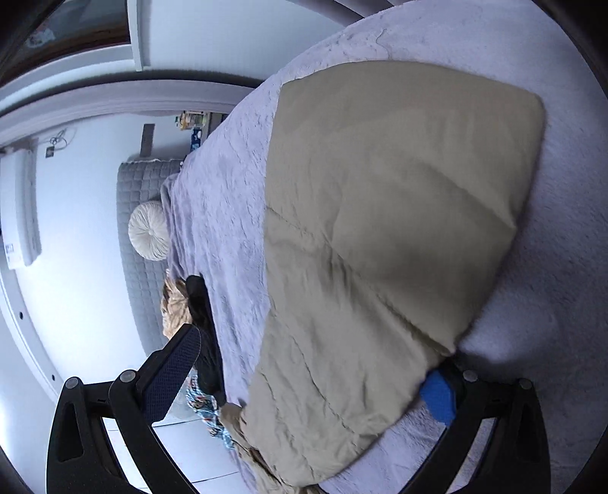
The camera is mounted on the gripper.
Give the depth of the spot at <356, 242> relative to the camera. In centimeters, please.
That's 10.5 cm.
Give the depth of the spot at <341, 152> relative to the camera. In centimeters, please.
That's 10.4 cm.
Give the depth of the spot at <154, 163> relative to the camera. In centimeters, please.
That's 131.9 cm.
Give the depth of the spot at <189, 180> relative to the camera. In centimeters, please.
That's 76.8 cm.
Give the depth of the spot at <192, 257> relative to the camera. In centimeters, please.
That's 93.6 cm.
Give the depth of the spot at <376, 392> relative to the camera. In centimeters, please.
That's 10.5 cm.
